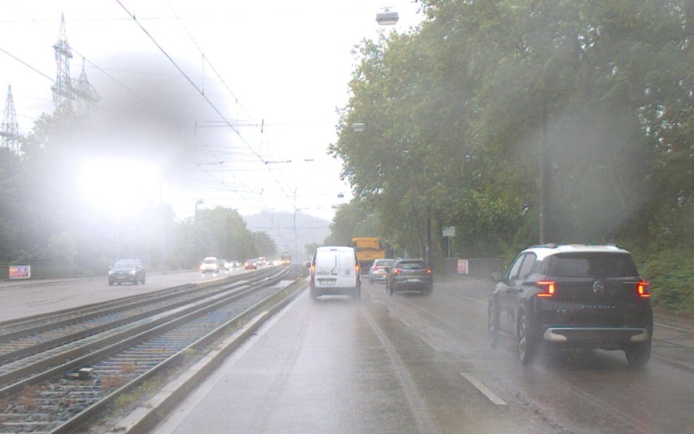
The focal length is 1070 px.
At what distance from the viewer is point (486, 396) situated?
38.1 ft

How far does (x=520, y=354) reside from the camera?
1382cm

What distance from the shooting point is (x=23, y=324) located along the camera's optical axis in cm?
2784

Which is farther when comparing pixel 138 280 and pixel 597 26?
pixel 138 280

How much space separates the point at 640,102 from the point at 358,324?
1126 centimetres

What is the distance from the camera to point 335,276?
35.5 metres

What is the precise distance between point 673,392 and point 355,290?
23.6 metres

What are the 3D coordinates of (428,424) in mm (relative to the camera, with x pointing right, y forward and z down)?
(759, 9831, 1833)

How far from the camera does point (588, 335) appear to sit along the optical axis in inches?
536

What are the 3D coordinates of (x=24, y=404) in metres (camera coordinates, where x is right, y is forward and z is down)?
(-3.86, 12.75, 2.14)

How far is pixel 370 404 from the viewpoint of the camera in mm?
10833

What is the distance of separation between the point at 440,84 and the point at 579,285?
118 ft

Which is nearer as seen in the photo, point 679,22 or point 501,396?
point 501,396

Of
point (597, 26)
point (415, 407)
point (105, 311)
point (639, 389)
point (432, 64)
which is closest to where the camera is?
point (415, 407)

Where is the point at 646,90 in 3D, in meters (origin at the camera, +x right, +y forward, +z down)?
(8.49, 30.27, -3.43)

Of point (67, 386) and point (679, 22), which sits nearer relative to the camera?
point (67, 386)

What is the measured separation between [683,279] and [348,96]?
180ft

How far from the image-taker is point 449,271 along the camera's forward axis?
75511mm

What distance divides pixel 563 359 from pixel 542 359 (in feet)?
1.04

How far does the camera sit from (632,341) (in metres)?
13.6

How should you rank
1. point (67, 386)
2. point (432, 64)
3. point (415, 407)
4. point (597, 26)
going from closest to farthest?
point (415, 407), point (67, 386), point (597, 26), point (432, 64)

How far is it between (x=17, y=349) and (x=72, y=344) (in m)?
1.15

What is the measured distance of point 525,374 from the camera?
1372 cm
